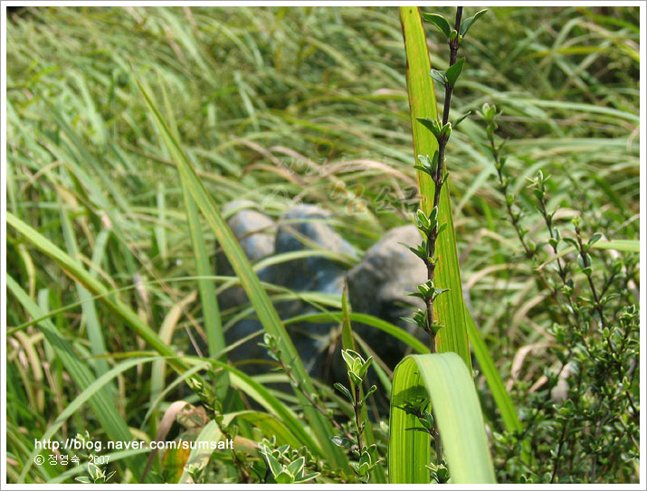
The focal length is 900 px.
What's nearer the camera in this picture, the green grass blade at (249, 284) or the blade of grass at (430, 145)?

The blade of grass.

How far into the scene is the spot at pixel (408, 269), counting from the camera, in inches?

~29.7 in.

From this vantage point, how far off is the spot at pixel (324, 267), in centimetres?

~83.7 cm.

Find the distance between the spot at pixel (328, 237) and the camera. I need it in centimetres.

~84.7 cm.

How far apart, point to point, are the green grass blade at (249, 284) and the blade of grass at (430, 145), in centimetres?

~17.4 cm.

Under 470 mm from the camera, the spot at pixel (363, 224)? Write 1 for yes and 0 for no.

0

